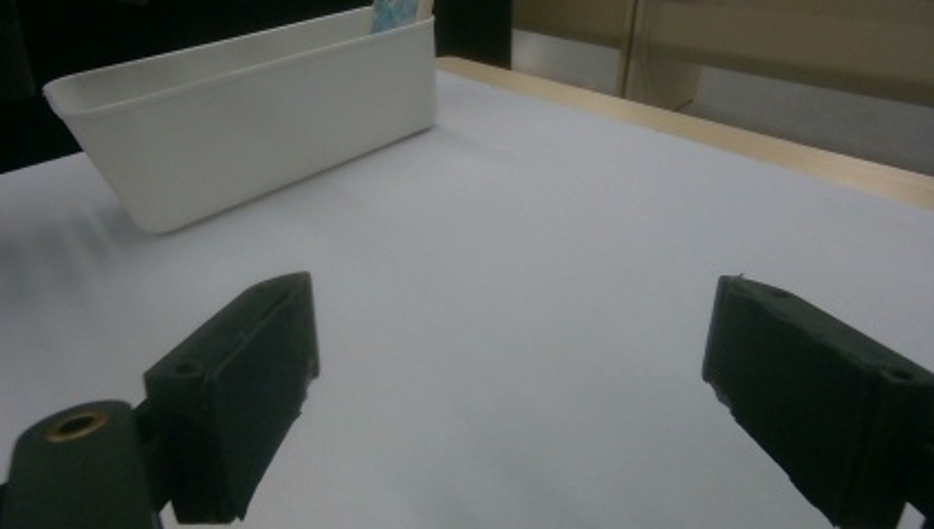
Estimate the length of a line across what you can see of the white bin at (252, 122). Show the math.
Real size ≈ 25.6 cm
Edge pixels: (91, 159), (435, 80)
Size in the image = √((435 - 91)² + (159 - 80)²) = 353 px
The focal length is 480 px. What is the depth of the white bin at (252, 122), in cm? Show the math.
Depth = focal length · real size / size in the image = 480 · 25.6 / 353 = 34.8 cm
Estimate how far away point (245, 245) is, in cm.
32.2
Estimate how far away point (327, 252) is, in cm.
31.1
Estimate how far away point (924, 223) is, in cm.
29.4
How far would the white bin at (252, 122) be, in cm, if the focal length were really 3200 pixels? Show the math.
Depth = focal length · real size / size in the image = 3200 · 25.6 / 353 = 232.1 cm
